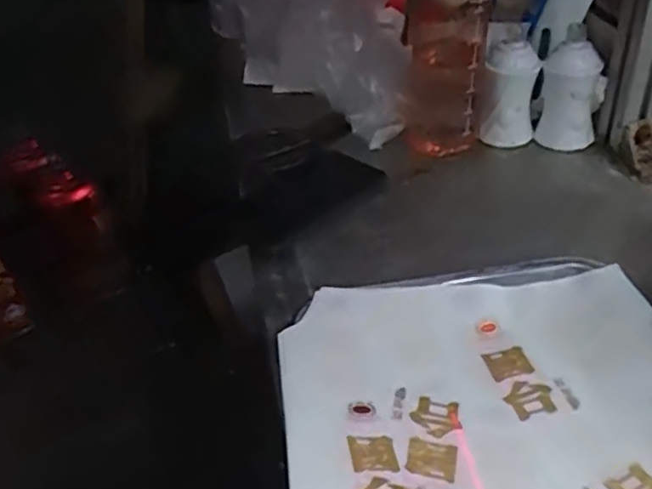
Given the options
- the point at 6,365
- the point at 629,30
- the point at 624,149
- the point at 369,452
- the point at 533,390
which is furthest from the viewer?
the point at 6,365

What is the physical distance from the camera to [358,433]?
16.98 inches

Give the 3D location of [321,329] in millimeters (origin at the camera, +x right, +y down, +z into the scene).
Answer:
(-3, 61, 488)

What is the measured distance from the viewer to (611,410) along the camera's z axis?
0.45 metres

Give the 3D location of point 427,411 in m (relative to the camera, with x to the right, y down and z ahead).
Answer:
(0.068, 0.112, 0.453)

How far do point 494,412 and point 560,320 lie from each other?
9.9cm

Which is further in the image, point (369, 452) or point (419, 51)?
point (419, 51)

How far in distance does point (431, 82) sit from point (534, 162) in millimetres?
135

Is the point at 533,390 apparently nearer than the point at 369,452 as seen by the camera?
No

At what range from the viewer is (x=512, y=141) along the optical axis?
0.71 meters

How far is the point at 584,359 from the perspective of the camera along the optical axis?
18.81 inches

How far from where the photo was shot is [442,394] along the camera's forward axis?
0.46 m

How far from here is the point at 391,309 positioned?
510mm

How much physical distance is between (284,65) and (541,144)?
318mm

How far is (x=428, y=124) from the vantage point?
2.362 ft

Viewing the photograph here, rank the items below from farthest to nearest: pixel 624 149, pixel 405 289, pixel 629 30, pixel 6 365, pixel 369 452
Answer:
pixel 6 365 > pixel 624 149 > pixel 629 30 > pixel 405 289 > pixel 369 452

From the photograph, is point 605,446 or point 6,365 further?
point 6,365

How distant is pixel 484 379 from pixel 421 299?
3.14 inches

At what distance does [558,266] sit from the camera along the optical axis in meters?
0.54

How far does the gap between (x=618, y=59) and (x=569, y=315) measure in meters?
0.28

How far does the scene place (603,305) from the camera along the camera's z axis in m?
0.51

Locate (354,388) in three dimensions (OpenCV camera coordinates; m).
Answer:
(0.020, 0.097, 0.456)

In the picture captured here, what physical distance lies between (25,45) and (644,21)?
702 mm
